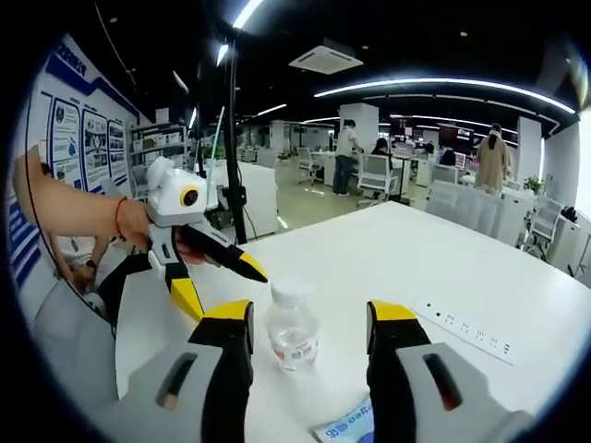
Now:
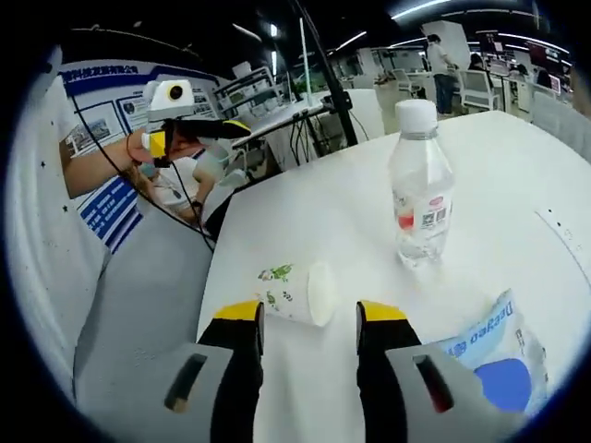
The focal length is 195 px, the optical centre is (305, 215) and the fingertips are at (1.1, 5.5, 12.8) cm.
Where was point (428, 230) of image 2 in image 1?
[297, 359]
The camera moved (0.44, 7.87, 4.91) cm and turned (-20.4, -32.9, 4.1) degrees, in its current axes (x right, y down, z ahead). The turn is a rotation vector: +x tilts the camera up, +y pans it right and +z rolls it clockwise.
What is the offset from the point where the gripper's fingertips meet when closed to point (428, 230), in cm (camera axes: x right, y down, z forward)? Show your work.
Same point in image 1: (297, 359)
Lens distortion: too large to triangulate
Depth by eye ≈ 14.4 cm
Right of the camera ≈ 10.5 cm
Down from the camera ≈ 1.3 cm
From the fingertips = (right, down, depth) - fingertips = (10.5, 1.3, 14.4) - (1.1, 5.5, 12.8) = (9.4, -4.2, 1.6) cm
Between the fingers? no
